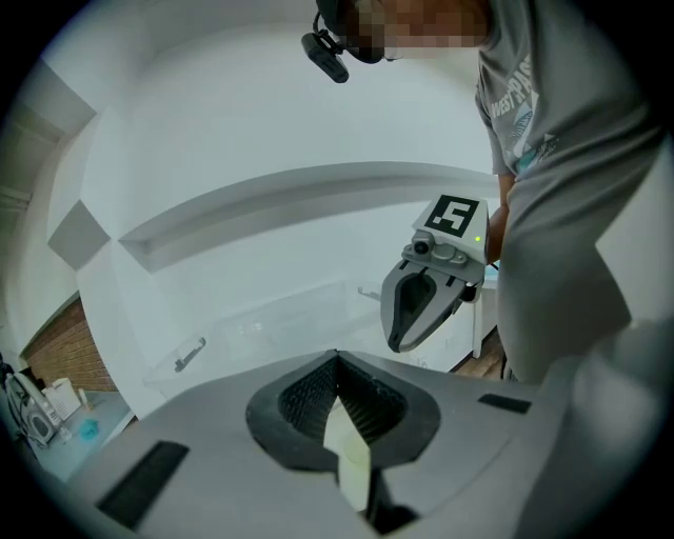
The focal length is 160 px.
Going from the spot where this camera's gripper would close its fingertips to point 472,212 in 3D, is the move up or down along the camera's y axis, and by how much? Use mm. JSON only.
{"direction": "up", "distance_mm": 120}

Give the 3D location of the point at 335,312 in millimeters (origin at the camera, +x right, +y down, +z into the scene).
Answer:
(-7, 187, 714)

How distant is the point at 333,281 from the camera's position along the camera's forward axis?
70.1 centimetres

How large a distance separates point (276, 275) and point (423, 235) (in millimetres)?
572

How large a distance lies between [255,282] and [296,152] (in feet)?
1.680

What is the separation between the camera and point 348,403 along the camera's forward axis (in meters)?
0.088

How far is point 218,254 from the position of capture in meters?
0.546

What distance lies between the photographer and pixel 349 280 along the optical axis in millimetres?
723

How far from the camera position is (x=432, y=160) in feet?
2.113

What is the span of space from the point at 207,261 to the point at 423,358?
136.6 cm

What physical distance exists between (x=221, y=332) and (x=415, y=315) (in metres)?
0.730

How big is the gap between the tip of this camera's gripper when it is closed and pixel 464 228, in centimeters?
16.8

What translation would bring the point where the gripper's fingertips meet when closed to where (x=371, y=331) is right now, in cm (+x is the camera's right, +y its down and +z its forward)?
(16.7, 25.2, 66.3)

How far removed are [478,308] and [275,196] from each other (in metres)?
1.637

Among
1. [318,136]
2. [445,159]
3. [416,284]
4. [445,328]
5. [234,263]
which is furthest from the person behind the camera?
[445,328]

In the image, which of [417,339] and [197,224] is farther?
[197,224]

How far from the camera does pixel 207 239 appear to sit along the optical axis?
0.527 m

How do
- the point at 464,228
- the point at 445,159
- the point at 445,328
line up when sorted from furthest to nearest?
the point at 445,328 → the point at 445,159 → the point at 464,228

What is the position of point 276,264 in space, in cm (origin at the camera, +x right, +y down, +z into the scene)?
(-24.6, -2.7, 62.0)

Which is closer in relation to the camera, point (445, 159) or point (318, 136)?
point (318, 136)

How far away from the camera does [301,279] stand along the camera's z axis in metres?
0.657

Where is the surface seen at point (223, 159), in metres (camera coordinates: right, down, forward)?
(-0.374, -0.372, 0.393)

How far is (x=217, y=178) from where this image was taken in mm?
396

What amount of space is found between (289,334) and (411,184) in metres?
1.002

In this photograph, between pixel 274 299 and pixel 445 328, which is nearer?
pixel 274 299

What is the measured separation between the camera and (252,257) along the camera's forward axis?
58.8 cm

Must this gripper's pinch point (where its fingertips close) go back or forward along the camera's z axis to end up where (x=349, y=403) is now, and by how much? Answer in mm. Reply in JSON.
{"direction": "back", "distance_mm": 23}
